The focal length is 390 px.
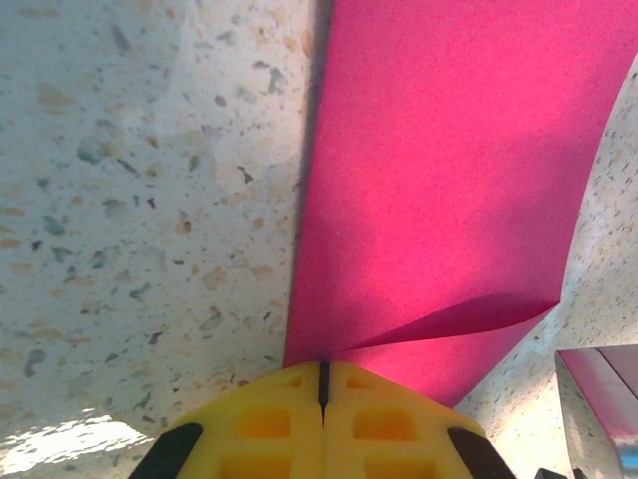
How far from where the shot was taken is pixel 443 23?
6.9 centimetres

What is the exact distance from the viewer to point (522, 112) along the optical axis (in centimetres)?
9.0

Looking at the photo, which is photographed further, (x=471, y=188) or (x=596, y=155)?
(x=596, y=155)

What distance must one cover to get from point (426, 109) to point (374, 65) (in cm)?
1.6

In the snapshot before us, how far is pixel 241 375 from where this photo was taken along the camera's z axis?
8.1cm

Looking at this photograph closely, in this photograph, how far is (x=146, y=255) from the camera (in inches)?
2.38

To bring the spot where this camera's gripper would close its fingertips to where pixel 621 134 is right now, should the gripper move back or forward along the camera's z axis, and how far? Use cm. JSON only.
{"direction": "forward", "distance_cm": 2.6}

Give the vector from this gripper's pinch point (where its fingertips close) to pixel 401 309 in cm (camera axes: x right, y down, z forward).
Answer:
(1.9, -1.7, 0.4)

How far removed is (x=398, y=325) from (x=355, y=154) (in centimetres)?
4.9

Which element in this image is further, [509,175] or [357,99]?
[509,175]

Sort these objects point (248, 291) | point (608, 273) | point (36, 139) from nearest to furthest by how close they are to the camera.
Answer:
point (36, 139) → point (248, 291) → point (608, 273)

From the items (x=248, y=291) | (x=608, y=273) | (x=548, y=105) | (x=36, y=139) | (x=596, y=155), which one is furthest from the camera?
(x=608, y=273)

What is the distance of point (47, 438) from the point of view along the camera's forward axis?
6.5 cm

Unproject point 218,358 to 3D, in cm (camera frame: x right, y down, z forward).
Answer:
(-2.0, 2.4, 7.6)

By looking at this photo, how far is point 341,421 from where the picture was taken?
6.4 cm

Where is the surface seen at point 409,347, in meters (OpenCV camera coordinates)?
(0.024, 0.029, 0.105)

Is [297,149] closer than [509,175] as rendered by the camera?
Yes

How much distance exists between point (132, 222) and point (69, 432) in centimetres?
4.0

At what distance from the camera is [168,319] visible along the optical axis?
0.067 meters

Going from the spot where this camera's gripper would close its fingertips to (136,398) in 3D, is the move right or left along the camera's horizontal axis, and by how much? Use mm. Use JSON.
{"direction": "left", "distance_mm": 35}

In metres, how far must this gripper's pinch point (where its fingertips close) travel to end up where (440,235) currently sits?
0.045

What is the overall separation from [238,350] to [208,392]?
0.011 meters

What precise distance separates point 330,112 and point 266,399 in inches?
2.07

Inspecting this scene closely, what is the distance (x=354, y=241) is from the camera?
3.15 inches

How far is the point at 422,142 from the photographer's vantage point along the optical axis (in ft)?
0.256

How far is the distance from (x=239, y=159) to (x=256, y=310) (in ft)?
0.099

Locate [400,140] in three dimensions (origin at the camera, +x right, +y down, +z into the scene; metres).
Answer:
(0.016, -0.019, 0.075)
